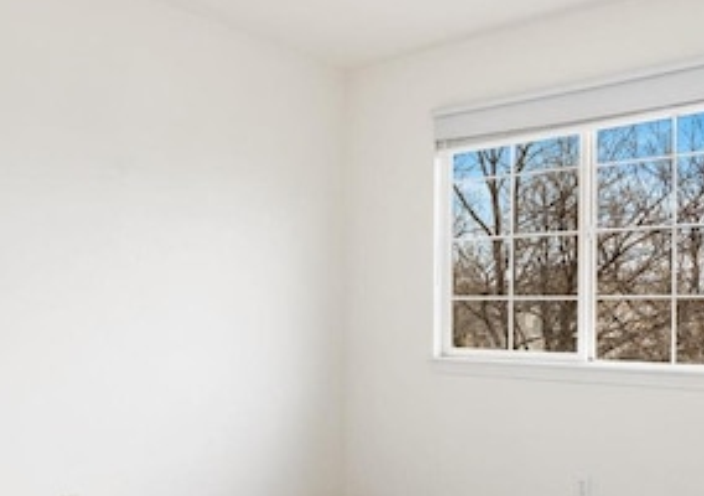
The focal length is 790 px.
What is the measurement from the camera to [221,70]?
3.78m

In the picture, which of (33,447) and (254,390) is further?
(254,390)

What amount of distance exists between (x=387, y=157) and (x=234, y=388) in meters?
1.43

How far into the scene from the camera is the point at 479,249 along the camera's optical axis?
390 cm

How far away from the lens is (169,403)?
343 centimetres

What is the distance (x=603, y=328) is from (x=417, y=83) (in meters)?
1.55

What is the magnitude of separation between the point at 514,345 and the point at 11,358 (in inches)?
85.6

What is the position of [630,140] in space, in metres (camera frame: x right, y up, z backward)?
(1.22, 0.46, -3.43)

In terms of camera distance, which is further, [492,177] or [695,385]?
[492,177]

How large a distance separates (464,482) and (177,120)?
212 cm

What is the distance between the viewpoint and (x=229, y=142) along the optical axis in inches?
149

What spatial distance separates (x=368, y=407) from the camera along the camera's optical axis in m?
4.15

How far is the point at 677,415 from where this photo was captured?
3.03 m

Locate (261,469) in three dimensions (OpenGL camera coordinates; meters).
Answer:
(-0.44, -1.09, -3.79)

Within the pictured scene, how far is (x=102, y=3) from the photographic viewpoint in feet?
11.0

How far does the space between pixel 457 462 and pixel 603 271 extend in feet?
3.79

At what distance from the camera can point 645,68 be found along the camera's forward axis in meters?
3.24

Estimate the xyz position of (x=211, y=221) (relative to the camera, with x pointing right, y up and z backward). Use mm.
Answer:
(-626, 102, -3679)

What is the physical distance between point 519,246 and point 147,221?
5.57ft

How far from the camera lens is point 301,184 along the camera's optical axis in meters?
4.12

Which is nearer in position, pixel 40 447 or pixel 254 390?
pixel 40 447
